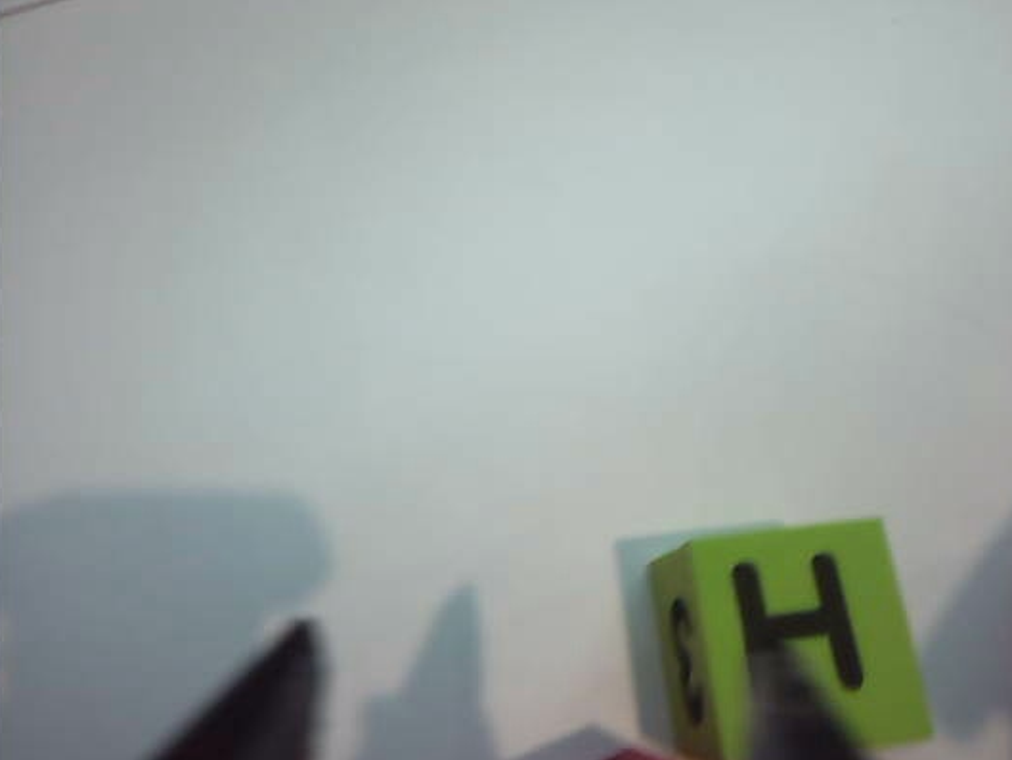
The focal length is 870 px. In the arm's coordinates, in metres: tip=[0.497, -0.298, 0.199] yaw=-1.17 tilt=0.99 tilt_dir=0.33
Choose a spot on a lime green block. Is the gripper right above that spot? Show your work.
Lime green block: at (823, 582)
Spot straight below the gripper: (513, 717)
Offset right in the picture ≈ 0.069 m
Offset up in the picture ≈ 0.028 m
Picture right, in the arm's axes = (cos(yaw), sin(yaw)) = (cos(-1.17), sin(-1.17)) = (0.390, -0.921)
Picture up, in the arm's axes = (-sin(yaw), cos(yaw)) = (0.921, 0.390)
Move = offset right × picture right + offset up × picture up = 0.069 × (0.390, -0.921) + 0.028 × (0.921, 0.390) = (0.053, -0.053) m
Goal = tip + move = (0.497, -0.298) + (0.053, -0.053) = (0.550, -0.351) m
Distance to move = √(0.053² + (-0.053)²) = 0.075 m
Lined up (within 0.02 m)? 0.075 ≥ 0.02, so no
